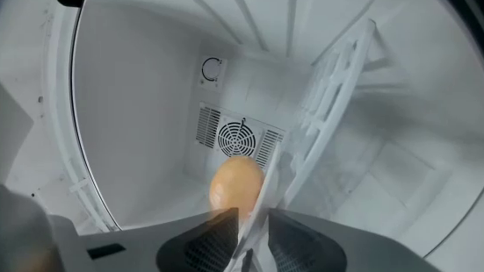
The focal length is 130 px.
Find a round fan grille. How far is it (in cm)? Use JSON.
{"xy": [236, 139], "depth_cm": 26.8}
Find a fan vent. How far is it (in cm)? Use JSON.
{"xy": [209, 118], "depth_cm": 26.8}
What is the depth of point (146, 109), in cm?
17.4
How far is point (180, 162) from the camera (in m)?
0.322
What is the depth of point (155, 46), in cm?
13.5
